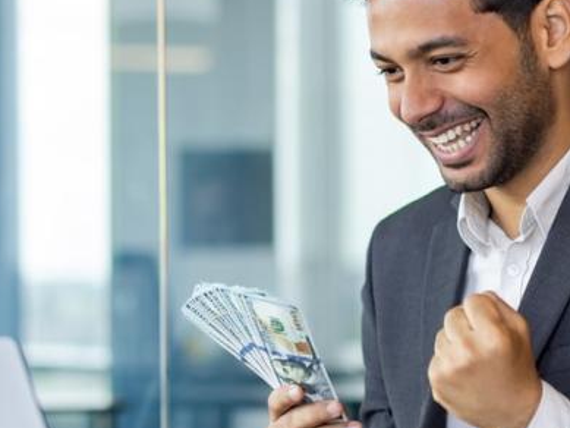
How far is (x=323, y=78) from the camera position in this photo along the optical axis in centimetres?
480

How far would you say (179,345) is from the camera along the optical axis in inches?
186

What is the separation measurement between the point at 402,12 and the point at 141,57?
2.34m

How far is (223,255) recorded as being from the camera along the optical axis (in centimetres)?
475

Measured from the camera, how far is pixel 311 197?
4.81 metres

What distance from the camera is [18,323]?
15.4 feet

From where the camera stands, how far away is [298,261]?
15.7 feet

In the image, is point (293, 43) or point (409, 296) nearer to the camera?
point (409, 296)

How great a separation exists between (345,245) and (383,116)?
336 millimetres

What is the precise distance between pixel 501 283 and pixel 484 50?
33 centimetres

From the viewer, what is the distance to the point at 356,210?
482cm

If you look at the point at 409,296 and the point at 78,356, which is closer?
the point at 409,296

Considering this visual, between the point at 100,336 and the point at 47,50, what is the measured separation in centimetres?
70

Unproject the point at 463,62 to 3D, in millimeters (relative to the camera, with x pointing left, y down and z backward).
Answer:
(-222, -188, -2396)

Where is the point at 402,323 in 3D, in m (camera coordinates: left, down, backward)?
(-0.16, 0.15, -2.60)

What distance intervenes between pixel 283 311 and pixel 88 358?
2.74 meters

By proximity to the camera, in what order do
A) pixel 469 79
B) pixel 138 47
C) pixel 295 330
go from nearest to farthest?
pixel 295 330 < pixel 469 79 < pixel 138 47

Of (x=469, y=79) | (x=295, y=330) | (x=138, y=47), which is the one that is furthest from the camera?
(x=138, y=47)

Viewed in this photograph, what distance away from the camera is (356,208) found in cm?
482

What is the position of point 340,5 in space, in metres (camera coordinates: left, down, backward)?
(-0.14, -0.52, -4.80)

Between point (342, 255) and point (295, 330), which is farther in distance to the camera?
point (342, 255)

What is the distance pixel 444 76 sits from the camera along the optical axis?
2.40 m

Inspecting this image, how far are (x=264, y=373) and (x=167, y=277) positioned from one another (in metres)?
2.63
